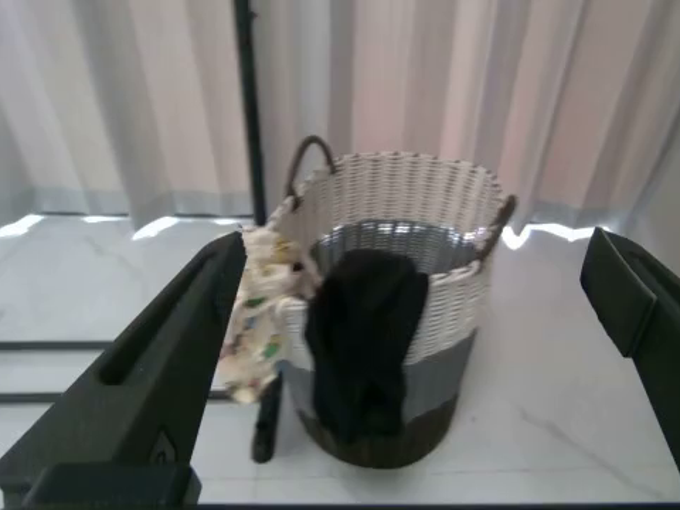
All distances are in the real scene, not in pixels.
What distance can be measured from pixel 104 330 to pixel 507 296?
997mm

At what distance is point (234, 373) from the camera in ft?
1.83

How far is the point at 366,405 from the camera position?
53.9 centimetres

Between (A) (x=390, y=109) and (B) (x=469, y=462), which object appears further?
(A) (x=390, y=109)

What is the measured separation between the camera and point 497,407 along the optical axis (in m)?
0.93

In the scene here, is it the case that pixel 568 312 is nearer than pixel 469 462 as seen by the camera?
No

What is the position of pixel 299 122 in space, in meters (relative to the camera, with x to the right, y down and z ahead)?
(-0.112, -0.374, 1.310)

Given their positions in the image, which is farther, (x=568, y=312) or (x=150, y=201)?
(x=150, y=201)

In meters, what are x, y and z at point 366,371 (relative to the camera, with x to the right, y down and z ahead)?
(0.030, 0.131, 0.513)

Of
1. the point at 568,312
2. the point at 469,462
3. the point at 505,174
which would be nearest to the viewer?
the point at 469,462

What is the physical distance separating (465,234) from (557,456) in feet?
1.51

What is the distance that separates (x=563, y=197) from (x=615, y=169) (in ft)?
0.58

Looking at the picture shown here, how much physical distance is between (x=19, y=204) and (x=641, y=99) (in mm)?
1876

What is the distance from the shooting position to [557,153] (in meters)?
1.34

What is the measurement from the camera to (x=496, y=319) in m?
1.13

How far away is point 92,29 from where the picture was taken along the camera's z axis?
1186mm

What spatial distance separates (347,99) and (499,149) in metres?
0.47

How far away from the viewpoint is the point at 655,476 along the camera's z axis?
2.630 feet

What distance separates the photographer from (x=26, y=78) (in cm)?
128.8

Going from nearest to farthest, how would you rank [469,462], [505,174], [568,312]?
[469,462] → [568,312] → [505,174]

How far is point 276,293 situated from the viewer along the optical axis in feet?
1.68

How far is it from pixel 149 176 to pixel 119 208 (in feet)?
0.54

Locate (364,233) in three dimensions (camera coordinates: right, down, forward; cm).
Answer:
(5.1, -4.4, 92.9)
